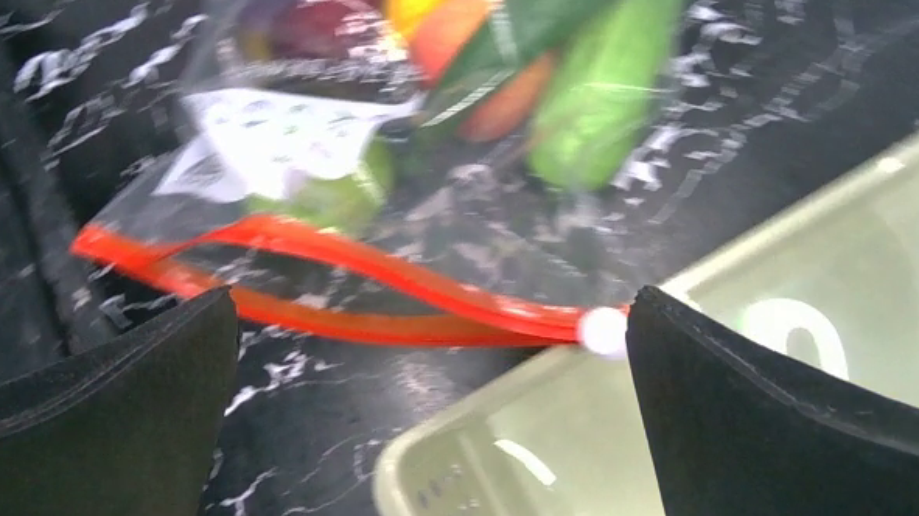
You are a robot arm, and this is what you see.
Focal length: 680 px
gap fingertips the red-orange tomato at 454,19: 160 mm
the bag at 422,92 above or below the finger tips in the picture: Above
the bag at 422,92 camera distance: 260 mm
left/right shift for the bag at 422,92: Left: 3 mm
